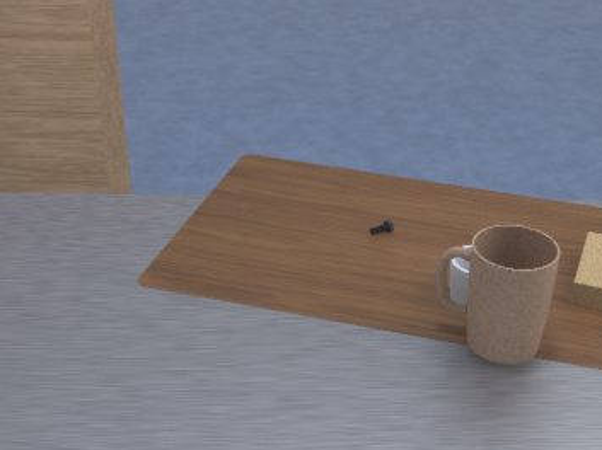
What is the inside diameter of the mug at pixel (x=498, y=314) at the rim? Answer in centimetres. 7.3 cm
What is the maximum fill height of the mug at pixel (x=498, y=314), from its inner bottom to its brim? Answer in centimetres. 10.0 cm
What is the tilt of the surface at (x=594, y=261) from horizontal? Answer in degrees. 0 degrees
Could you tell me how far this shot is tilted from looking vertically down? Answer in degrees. 60 degrees
